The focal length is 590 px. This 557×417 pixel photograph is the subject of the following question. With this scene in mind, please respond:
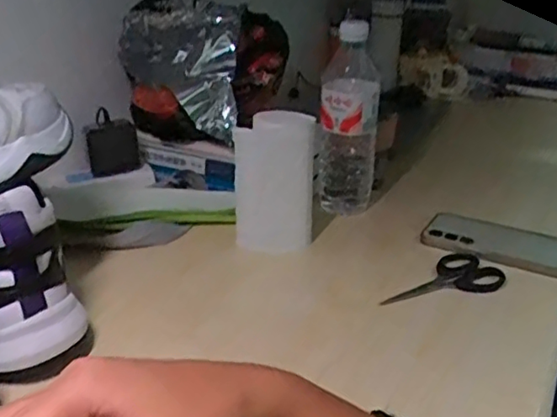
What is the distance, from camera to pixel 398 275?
59.8cm

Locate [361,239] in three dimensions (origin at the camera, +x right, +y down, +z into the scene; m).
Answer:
(0.092, 0.034, 0.659)

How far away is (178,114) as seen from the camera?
0.78 m

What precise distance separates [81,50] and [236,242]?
0.31 meters

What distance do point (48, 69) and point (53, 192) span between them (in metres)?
0.15

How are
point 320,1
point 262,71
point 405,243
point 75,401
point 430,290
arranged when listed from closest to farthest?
1. point 75,401
2. point 430,290
3. point 405,243
4. point 262,71
5. point 320,1

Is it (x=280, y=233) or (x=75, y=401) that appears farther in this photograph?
(x=280, y=233)

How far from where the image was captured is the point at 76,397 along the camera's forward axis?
0.23 metres

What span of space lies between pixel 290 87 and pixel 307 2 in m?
0.18

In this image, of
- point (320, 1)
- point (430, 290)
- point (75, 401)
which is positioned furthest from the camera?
point (320, 1)

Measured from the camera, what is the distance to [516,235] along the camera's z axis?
67.0 centimetres

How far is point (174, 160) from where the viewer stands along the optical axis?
2.669 feet

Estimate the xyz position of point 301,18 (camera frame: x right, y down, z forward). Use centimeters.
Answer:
(4.9, -40.5, 126.3)

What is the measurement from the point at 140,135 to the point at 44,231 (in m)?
0.40

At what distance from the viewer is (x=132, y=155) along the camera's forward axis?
0.76m

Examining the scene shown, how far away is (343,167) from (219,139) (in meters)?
0.17

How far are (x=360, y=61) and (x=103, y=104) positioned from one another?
33.1 centimetres

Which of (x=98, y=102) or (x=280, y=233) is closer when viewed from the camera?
(x=280, y=233)

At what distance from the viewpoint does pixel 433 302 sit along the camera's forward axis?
547 mm

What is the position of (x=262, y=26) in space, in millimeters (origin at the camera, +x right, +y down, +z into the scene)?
(-23, -253, 821)

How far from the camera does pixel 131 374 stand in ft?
0.81

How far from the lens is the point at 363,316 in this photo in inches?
21.88
